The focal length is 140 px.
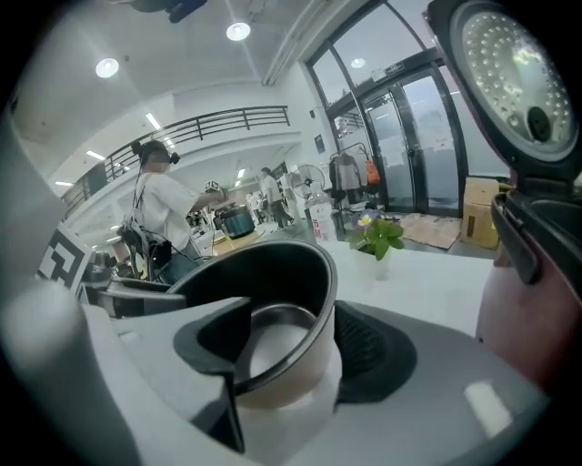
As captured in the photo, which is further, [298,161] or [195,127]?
[298,161]

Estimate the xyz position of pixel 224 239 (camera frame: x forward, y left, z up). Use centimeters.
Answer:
(119.6, 63.9, -5.2)

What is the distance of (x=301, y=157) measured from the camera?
413.3 centimetres

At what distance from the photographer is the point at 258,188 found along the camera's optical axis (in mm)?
4586

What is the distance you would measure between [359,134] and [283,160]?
3.331 meters

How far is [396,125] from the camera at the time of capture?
171.7 cm

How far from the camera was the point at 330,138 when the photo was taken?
299.6 cm

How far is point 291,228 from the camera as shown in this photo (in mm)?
3834

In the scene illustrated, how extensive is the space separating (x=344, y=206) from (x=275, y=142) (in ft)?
8.545

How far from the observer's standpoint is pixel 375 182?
2240 mm

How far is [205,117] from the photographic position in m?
2.613

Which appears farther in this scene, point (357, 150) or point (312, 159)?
point (312, 159)

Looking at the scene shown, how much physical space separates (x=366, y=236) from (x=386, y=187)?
310.7 centimetres

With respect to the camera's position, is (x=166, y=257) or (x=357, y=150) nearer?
(x=166, y=257)

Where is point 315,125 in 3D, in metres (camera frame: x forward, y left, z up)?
(3.022, -0.576, 2.854)

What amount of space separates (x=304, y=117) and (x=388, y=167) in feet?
8.688

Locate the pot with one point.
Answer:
(273,273)

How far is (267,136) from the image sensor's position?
3297mm
